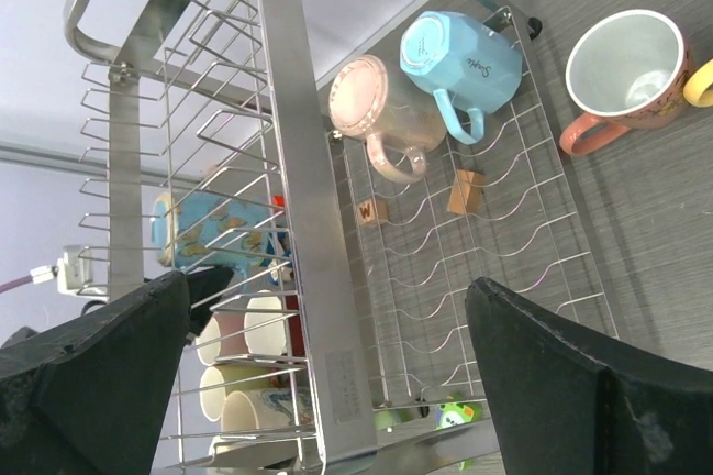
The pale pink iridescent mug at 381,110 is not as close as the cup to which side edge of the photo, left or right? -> right
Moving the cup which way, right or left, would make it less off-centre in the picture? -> left
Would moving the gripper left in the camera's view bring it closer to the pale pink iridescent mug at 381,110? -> no
